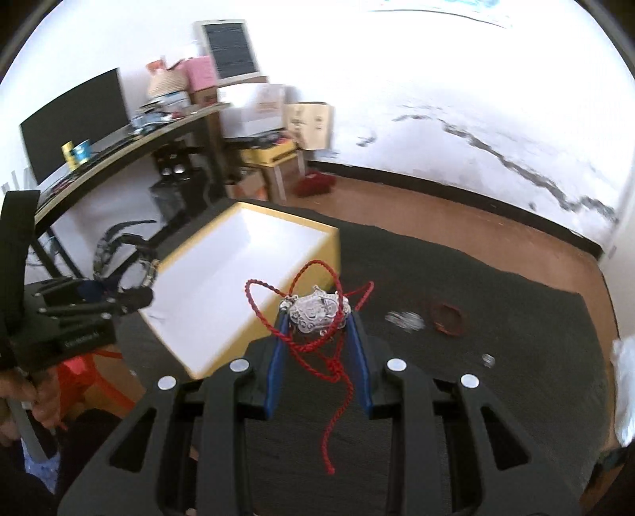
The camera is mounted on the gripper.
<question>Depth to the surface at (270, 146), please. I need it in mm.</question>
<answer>The estimated depth of the surface at (270, 146) from the camera is 1326 mm.</answer>
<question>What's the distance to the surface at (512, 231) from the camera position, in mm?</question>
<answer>The depth of the surface at (512, 231) is 1176 mm.</answer>
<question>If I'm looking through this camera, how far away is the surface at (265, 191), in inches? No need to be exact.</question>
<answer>Measured from the camera, the surface at (265, 191) is 59 in away.</answer>
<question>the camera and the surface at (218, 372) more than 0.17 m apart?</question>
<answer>No.</answer>
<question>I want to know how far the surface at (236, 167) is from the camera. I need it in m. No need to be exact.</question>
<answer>The distance from the camera to the surface at (236, 167) is 1.48 m.</answer>
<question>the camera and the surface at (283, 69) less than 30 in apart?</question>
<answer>No.</answer>
